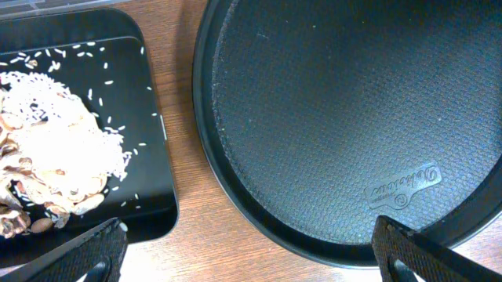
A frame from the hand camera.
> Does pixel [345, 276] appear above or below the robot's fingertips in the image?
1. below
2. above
1.
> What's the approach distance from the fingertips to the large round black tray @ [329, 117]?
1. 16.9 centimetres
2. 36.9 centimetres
1.
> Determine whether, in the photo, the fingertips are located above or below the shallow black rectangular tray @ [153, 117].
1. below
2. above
1.
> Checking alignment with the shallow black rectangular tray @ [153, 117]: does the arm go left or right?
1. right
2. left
2.
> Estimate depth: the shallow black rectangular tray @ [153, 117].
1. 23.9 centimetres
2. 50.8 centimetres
1.
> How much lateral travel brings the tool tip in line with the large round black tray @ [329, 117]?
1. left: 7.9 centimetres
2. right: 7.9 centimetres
2.
